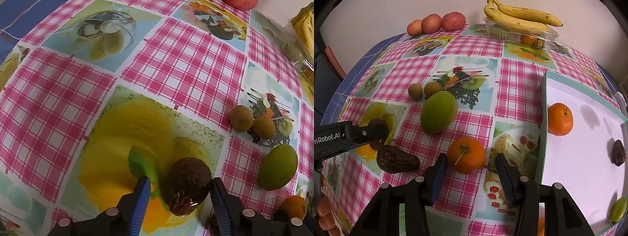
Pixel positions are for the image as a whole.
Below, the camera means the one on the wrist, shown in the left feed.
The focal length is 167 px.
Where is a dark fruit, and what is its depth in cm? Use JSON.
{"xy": [189, 186], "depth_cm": 11.2}
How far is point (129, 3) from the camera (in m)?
0.173
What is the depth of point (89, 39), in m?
0.143
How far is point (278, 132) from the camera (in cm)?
18.9
